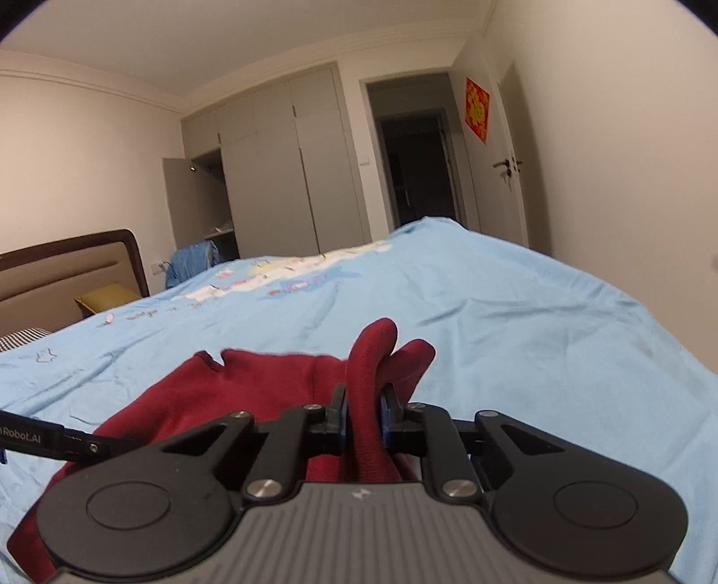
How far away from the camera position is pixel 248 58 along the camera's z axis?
2.412m

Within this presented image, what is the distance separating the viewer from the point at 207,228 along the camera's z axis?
10.765 ft

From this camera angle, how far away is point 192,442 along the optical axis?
0.070 metres

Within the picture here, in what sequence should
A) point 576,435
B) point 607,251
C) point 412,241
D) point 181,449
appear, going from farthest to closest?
point 607,251, point 412,241, point 576,435, point 181,449

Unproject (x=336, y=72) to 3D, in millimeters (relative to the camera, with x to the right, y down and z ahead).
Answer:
(-272, -2228, 2553)

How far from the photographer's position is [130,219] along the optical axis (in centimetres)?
221.9

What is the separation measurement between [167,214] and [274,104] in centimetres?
147.5

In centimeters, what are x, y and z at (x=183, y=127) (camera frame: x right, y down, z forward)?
(-198.2, -196.4, 282.8)

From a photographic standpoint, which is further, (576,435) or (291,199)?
(291,199)

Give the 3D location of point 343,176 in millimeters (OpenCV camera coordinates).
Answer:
(-195, -1191, 2842)

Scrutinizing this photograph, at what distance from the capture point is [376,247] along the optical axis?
4.596 feet

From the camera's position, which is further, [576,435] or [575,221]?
[575,221]

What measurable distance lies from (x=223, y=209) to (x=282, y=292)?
3.240m

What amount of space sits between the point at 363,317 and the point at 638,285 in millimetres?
1661

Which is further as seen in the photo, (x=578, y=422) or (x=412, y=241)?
(x=412, y=241)

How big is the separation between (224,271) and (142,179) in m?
1.721

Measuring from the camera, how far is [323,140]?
9.070ft

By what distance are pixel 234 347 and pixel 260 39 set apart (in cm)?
306.6

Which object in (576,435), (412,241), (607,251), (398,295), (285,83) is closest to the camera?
(576,435)

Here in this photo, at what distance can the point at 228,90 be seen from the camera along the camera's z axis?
105.26 inches

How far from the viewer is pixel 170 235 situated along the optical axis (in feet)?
8.921

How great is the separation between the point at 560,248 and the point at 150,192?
11.505 feet

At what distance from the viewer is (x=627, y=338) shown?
0.243 m
